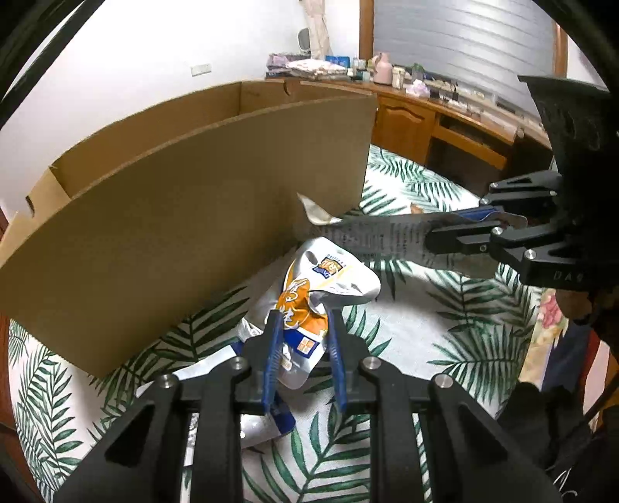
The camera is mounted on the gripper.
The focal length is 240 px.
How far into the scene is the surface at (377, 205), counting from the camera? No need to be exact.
26 centimetres
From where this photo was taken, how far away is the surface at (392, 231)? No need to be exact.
15 centimetres
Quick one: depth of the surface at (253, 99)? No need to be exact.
27 centimetres
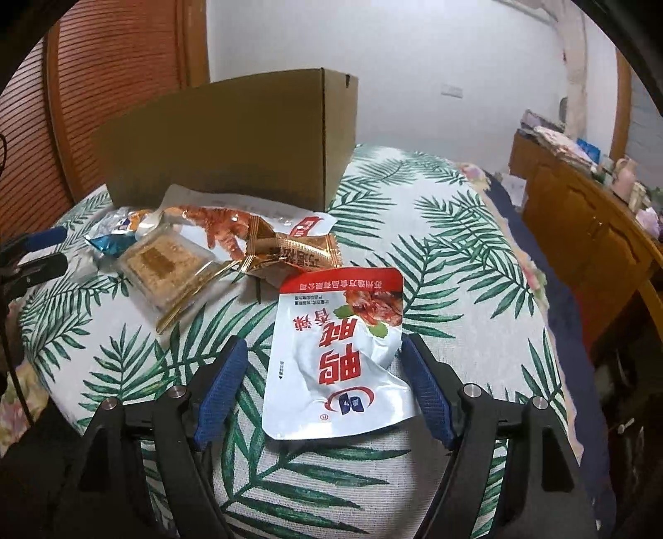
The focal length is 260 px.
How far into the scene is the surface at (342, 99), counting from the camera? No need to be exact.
21 centimetres
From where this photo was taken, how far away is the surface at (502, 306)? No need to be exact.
14 centimetres
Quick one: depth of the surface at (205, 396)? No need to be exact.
7 centimetres
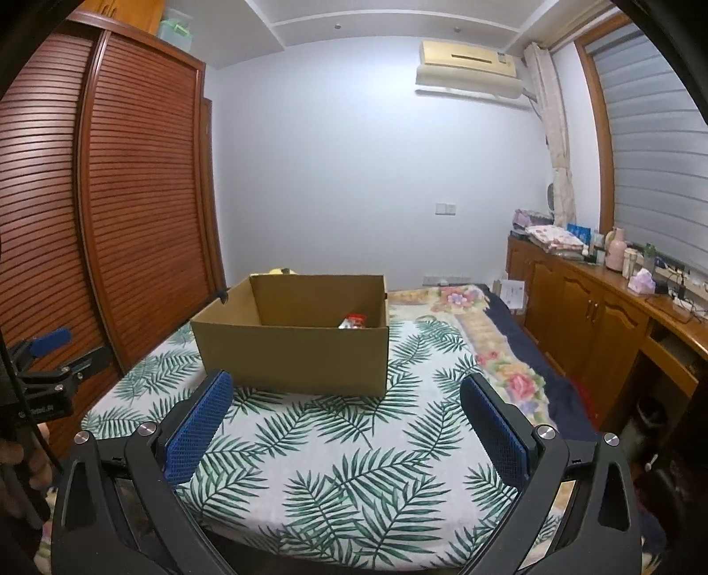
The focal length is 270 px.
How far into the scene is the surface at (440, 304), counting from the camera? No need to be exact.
135 centimetres
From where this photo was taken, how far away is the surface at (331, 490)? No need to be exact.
24 centimetres
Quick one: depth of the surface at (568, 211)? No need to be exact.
144 centimetres
